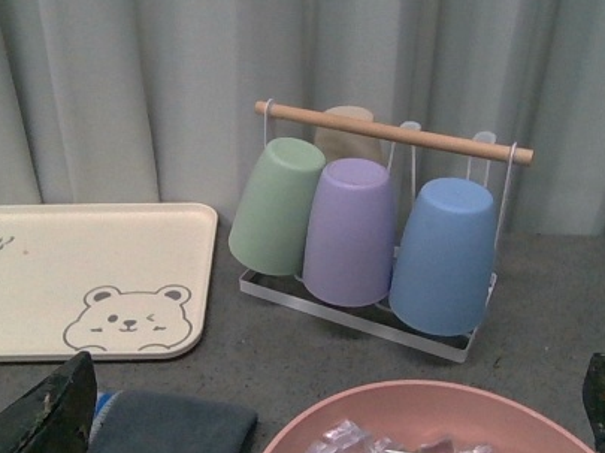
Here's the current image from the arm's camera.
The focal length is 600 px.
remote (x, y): Remote not found
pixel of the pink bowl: <299, 452>
